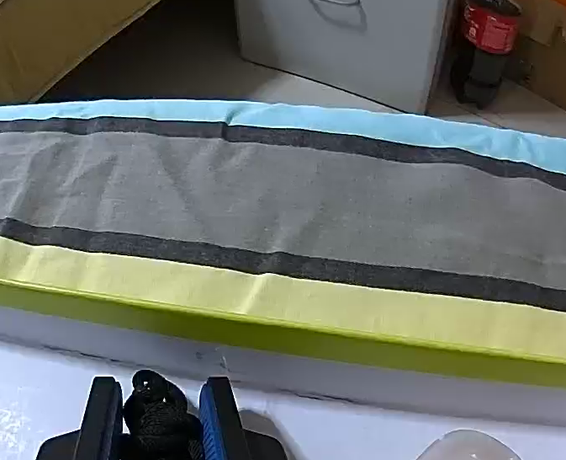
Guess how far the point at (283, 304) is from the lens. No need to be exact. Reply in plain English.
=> The image puts the point at (283, 304) at a depth of 6 inches.
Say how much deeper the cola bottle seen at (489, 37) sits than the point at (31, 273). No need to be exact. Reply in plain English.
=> With the point at (31, 273) set to zero depth, the cola bottle seen at (489, 37) sits at 26 inches.
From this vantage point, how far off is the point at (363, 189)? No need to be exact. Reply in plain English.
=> From the lens, the point at (363, 189) is about 7 inches away.
